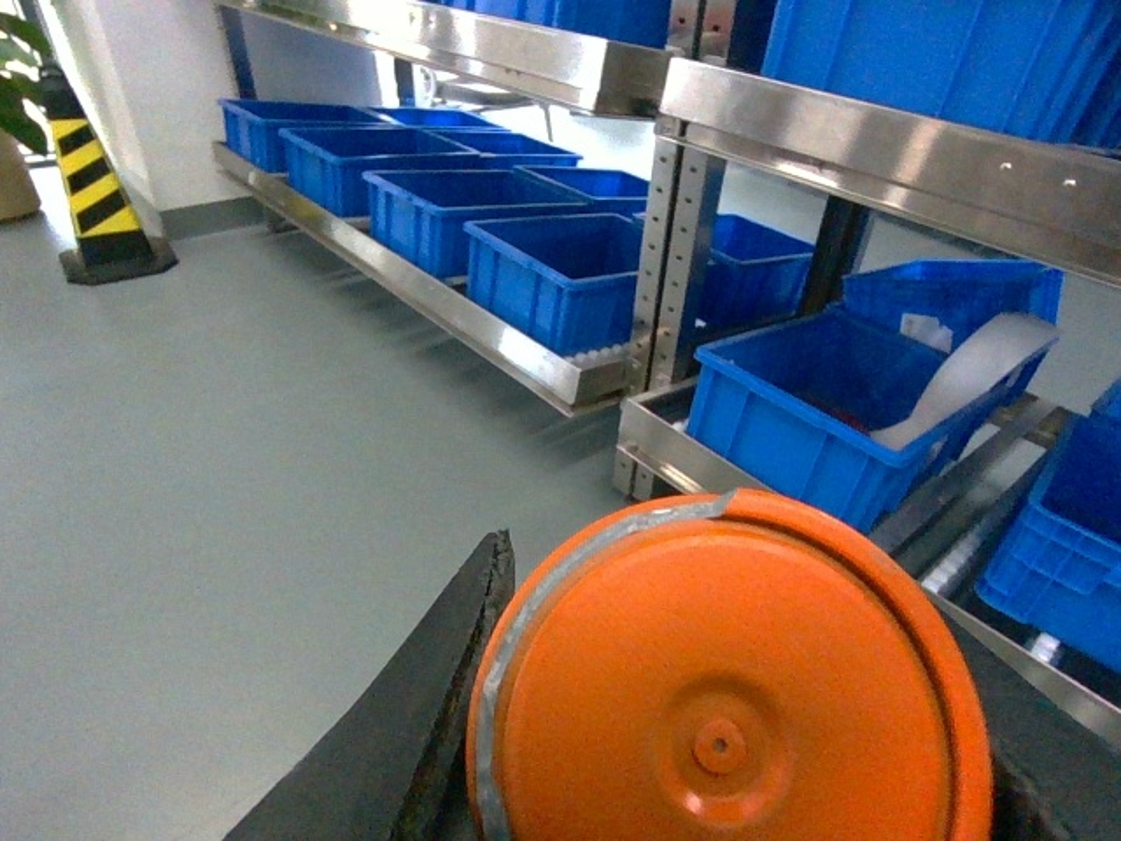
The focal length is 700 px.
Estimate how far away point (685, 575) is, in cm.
6.5
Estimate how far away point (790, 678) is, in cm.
6.4
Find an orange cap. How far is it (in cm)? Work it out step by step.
Pixel: (727, 675)
Edge pixels: (480, 664), (965, 664)
Size in pixels = 965 − 480 = 485 px
Physical size ≈ 4.6 cm
Depth = focal length × physical size ÷ size in pixels = 700 × 4.6 ÷ 485 = 6.6 cm
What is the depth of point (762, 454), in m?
1.092
